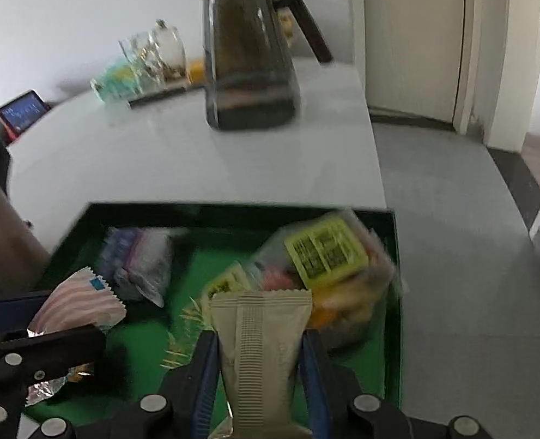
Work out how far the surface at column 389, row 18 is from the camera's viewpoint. 176.2 centimetres
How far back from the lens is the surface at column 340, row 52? 76.0 centimetres
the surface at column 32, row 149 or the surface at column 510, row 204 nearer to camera the surface at column 32, row 149
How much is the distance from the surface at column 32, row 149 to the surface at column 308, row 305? 71.8 centimetres
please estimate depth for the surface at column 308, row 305 12.4 centimetres
